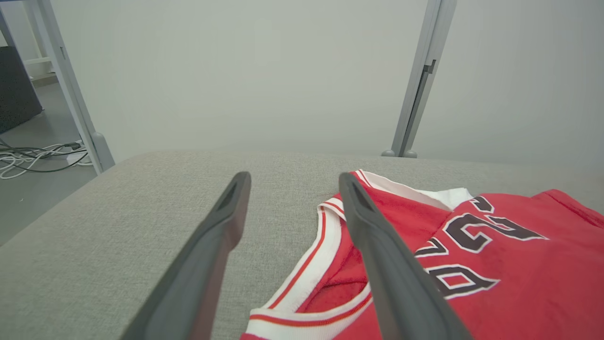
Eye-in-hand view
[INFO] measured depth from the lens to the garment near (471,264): 18.2 cm
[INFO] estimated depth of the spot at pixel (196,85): 64.2 cm
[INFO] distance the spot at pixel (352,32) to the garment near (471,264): 54.5 cm
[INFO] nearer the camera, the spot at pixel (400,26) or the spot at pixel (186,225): The spot at pixel (186,225)
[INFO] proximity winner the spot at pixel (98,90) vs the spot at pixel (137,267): The spot at pixel (137,267)
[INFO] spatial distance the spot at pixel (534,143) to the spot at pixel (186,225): 93.2 cm
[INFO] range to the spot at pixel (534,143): 66.3 cm
